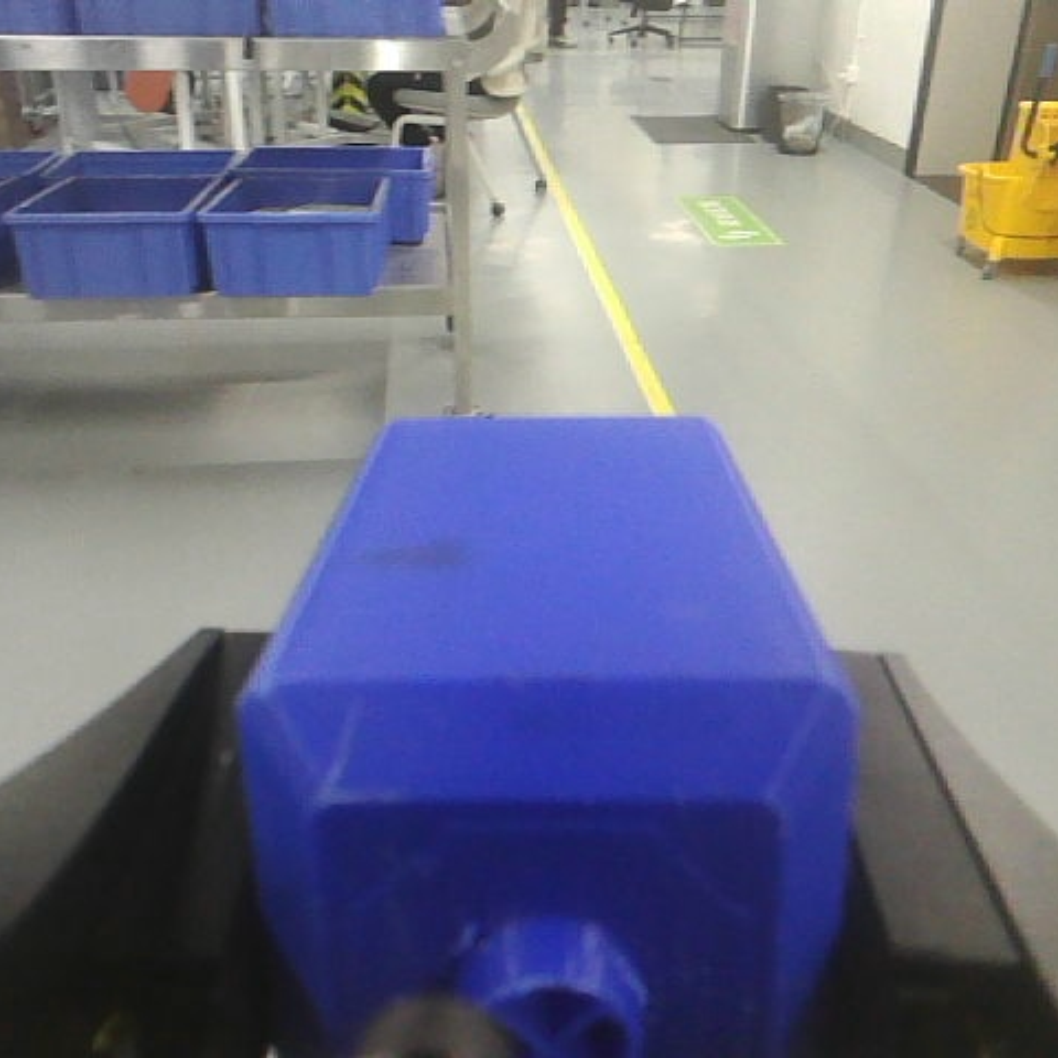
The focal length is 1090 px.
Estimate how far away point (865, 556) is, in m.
2.077
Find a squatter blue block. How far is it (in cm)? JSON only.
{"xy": [549, 715], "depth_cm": 7.6}
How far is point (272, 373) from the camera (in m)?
2.894
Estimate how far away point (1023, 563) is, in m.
2.046
